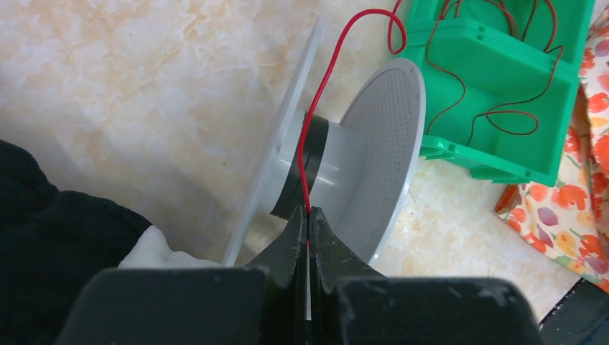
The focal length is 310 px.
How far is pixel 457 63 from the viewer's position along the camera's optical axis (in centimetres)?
34.0

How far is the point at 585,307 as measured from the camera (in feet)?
1.33

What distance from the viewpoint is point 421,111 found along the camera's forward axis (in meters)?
0.16

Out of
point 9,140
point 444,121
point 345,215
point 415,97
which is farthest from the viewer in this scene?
point 444,121

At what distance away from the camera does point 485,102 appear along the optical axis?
0.38 metres

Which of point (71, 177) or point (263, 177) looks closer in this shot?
point (263, 177)

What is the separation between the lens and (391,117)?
18.5 cm

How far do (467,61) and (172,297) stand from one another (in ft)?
1.23

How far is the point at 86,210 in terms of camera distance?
0.708 feet

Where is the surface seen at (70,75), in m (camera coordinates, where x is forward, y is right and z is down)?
(0.295, -0.230, -0.094)

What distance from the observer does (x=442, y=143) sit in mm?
287

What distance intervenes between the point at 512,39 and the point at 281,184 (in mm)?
282

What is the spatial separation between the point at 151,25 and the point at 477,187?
412 millimetres

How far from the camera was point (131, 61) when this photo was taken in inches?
12.07

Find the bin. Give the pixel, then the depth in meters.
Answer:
(503,162), 0.300 meters

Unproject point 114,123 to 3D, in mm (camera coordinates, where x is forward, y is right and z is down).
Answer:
(301, -191, -48)

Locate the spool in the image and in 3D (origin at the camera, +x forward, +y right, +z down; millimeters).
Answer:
[373,144], at (196, 40, -18)

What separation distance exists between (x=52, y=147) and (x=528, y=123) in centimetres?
49.5

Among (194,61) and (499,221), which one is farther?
(499,221)

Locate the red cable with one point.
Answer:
[325, 79]
